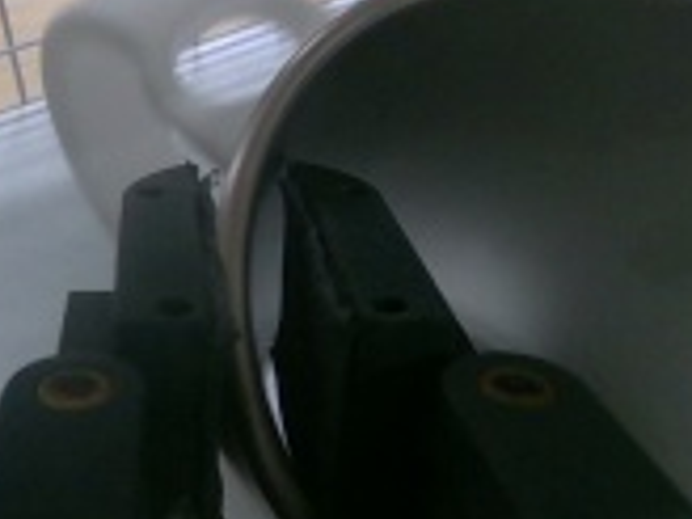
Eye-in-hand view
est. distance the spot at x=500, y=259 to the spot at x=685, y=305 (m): 0.031
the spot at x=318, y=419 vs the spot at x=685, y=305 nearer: spot at x=318, y=419
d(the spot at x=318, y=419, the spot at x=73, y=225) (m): 0.140
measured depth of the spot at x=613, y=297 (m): 0.178
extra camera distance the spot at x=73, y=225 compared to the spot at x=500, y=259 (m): 0.033
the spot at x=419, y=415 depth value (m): 0.082
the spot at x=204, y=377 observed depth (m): 0.080
